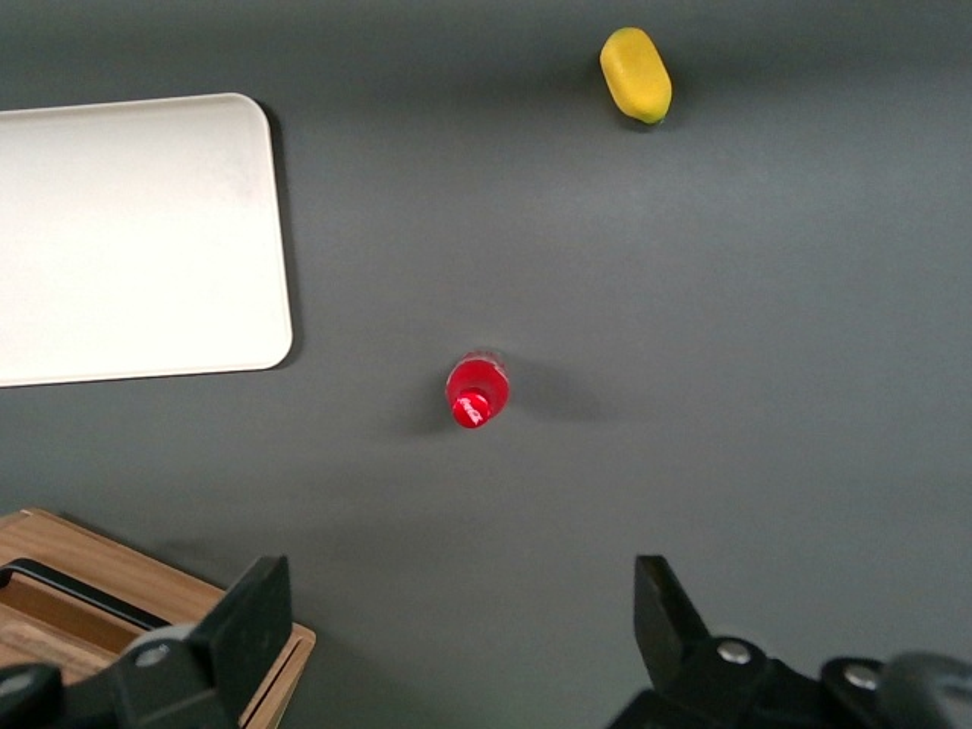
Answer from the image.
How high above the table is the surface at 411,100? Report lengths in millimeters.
0 mm
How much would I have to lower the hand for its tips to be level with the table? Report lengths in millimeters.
459 mm
